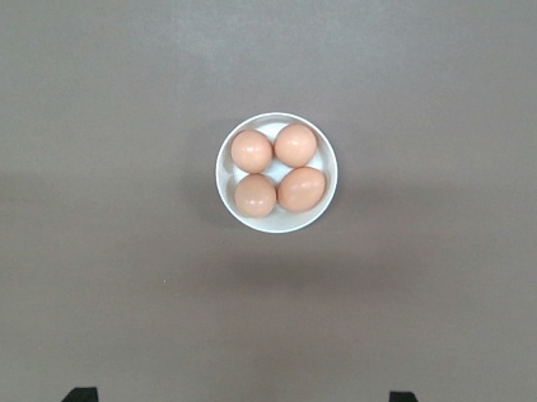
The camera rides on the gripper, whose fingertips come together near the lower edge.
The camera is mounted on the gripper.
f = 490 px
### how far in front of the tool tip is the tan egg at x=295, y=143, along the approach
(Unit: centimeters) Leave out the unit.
32.0

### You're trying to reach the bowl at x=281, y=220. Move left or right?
right

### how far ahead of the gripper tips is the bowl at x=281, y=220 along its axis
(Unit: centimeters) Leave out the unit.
34.7

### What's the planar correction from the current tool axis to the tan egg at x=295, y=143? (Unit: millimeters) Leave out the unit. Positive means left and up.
[-28, 99]

